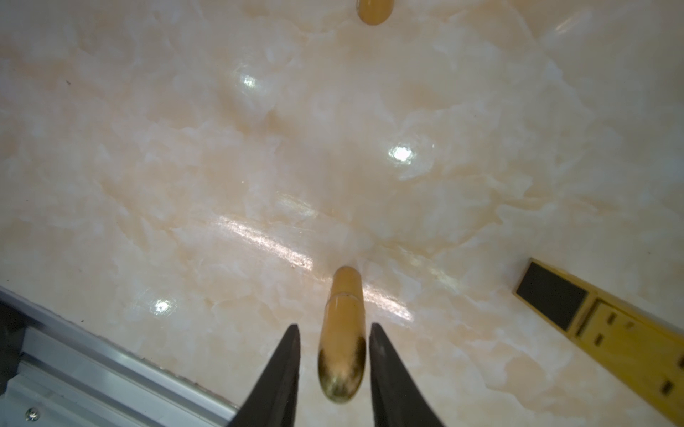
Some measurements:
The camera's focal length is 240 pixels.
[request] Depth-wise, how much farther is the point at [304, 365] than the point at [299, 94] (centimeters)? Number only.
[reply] 2.1
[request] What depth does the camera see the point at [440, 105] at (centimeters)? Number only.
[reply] 12.9
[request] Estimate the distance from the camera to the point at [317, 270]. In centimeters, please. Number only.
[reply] 14.7
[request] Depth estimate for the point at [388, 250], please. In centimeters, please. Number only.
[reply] 14.1
